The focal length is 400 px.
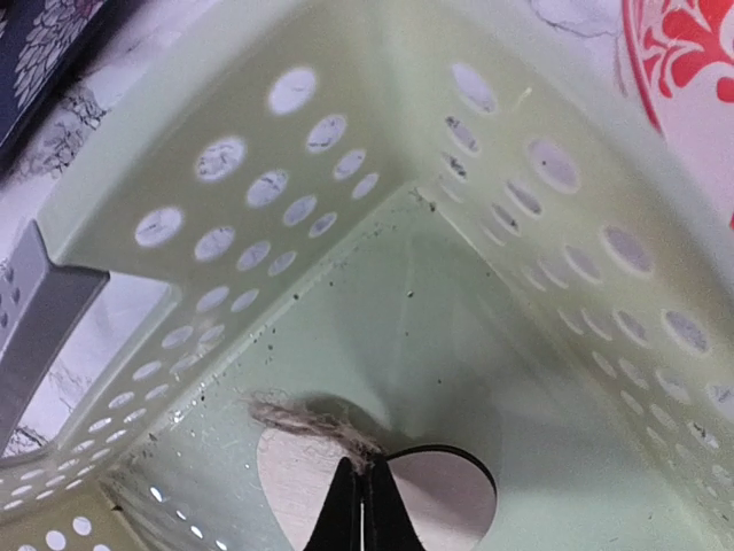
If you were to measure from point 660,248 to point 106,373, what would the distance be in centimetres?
11.2

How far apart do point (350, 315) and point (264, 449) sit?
0.055 m

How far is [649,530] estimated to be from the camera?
9.3 cm

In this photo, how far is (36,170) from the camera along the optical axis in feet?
0.520

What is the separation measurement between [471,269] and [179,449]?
122mm

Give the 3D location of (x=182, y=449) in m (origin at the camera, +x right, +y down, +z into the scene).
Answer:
(-0.065, 0.066, 0.129)

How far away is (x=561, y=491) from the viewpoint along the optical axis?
10.2 cm

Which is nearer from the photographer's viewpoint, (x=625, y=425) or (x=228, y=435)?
(x=625, y=425)

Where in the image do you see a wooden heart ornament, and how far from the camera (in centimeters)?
(447,488), 10.4 centimeters

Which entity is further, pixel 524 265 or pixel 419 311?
pixel 419 311

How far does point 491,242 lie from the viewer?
3.99 inches

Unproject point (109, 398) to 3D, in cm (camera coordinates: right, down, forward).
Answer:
(-6.6, 3.4, 8.8)

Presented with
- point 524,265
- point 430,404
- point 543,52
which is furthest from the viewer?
point 430,404

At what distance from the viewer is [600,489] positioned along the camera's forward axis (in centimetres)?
9.9

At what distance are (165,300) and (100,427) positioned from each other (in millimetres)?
61

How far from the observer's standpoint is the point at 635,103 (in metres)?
0.105

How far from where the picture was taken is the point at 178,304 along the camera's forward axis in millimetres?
80

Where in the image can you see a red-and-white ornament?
[688,69]

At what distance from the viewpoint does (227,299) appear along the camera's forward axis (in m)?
0.096
